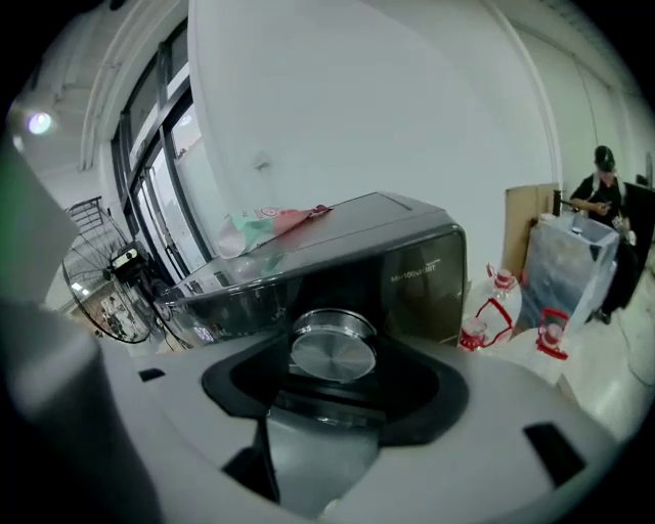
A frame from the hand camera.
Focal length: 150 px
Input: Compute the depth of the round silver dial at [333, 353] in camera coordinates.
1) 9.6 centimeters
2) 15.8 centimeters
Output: 1
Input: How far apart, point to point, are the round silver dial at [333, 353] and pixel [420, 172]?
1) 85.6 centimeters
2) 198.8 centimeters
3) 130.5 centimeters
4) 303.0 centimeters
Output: 1
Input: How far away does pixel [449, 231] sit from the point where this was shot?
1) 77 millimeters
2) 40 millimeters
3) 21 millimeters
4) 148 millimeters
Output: 1
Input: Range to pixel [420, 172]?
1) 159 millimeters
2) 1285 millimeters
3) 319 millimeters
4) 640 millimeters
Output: 4
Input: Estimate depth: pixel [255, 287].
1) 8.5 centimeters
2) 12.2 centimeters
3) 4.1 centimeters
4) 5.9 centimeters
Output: 2
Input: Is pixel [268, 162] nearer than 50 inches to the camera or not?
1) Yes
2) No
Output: 1
